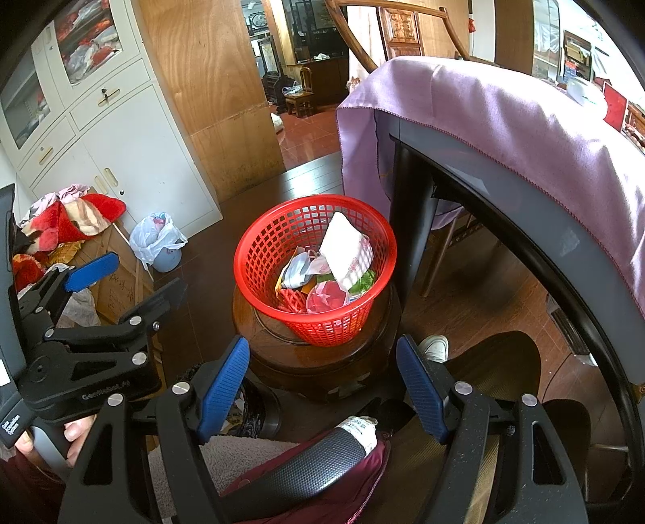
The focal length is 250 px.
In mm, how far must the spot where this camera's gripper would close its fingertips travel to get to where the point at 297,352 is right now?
311

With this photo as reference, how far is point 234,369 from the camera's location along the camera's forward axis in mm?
97

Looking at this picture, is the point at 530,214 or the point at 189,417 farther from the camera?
the point at 530,214

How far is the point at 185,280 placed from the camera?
41.96 inches

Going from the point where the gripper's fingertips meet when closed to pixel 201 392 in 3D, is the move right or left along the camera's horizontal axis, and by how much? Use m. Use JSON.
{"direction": "left", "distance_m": 0.045}

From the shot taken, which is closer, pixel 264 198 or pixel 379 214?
pixel 379 214

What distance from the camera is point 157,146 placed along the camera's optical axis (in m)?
0.81

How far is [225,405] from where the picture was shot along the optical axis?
83mm

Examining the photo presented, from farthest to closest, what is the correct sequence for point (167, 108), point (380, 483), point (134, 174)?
point (134, 174)
point (167, 108)
point (380, 483)

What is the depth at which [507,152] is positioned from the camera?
0.15m

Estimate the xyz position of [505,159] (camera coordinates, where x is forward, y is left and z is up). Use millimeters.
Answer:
(159, -161, 103)

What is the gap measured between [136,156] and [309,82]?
2571 mm

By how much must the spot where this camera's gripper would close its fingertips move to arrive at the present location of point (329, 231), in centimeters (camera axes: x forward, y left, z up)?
(18.5, -0.5, 9.3)

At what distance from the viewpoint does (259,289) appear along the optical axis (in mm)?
349

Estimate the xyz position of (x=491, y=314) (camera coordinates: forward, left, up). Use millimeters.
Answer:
(792, -642, -152)

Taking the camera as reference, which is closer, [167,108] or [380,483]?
[380,483]

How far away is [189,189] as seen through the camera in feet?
3.49

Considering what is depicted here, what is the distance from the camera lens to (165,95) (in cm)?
71.9

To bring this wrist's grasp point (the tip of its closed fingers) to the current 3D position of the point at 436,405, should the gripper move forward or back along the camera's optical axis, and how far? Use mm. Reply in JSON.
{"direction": "back", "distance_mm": 59}

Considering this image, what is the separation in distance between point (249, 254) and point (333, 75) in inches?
128.83

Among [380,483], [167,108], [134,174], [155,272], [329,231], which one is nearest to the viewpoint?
[380,483]

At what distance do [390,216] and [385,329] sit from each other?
216 millimetres

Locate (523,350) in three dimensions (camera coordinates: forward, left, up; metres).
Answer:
(0.231, -0.254, -0.096)

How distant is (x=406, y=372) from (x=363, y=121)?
0.33 meters

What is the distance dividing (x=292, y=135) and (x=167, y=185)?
154.4cm

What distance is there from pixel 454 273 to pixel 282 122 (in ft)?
8.23

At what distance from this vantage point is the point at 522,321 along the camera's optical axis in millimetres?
749
